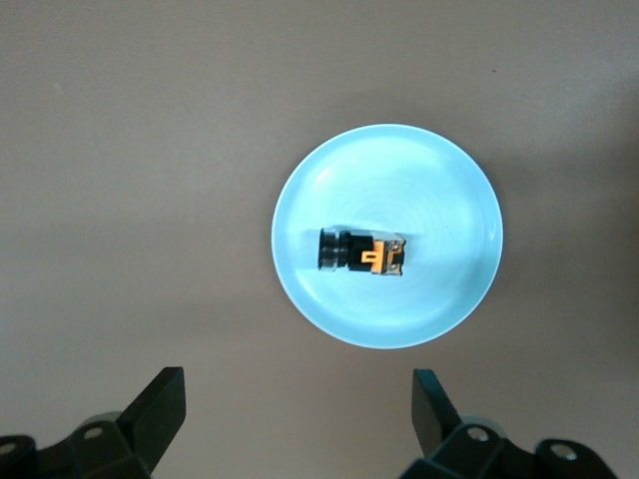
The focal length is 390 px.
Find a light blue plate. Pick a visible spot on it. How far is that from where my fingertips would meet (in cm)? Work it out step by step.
Where the fingertips would meet: at (298, 389), depth ≈ 16.4 cm
Light blue plate: at (397, 179), depth ≈ 31.8 cm
Ahead = object depth − fingertip depth = 31.8 − 16.4 = 15.4 cm
Right of the fingertips ≈ 7.2 cm
Down from the fingertips ≈ -11.5 cm
Distance = √(ahead² + right² + down²) = √(15.4² + 7.2² + (-11.5)²) = 20.5 cm
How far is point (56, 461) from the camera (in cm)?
10.0
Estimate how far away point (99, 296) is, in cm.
37.5
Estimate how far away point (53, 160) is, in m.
0.352
